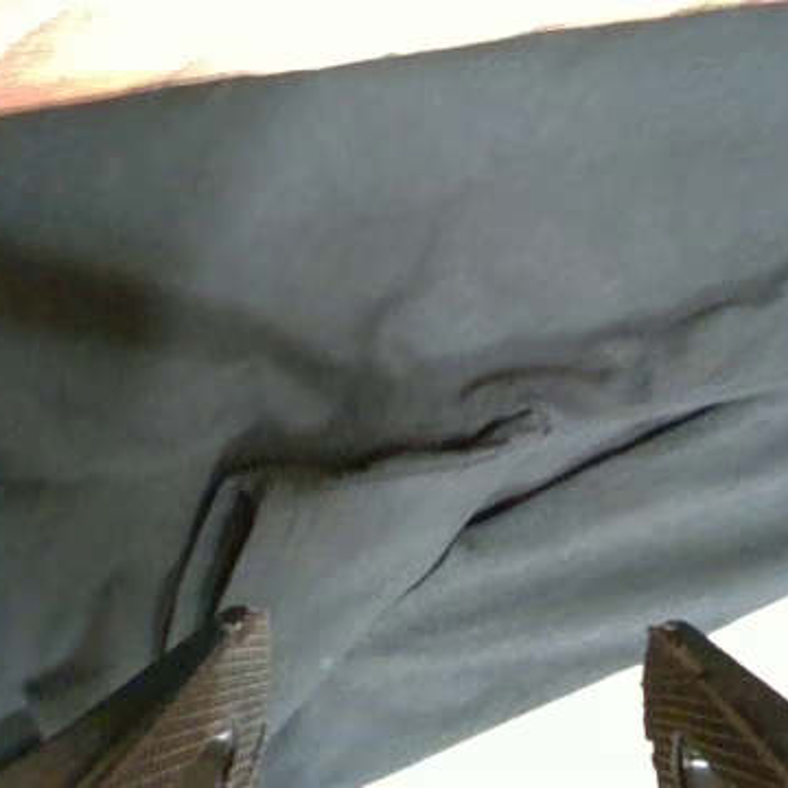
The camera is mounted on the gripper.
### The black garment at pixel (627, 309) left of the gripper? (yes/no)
no

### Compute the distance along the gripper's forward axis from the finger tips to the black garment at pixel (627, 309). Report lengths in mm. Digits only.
146

